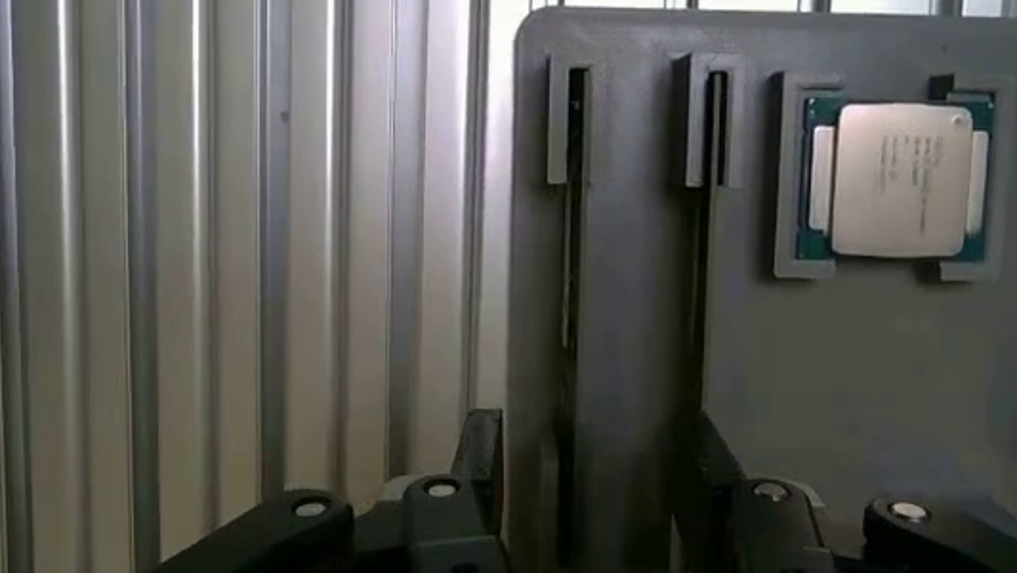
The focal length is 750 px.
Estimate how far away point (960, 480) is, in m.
0.227
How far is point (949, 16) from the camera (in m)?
0.215
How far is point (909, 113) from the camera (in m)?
0.203
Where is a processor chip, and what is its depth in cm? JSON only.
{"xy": [903, 155], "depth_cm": 20.4}
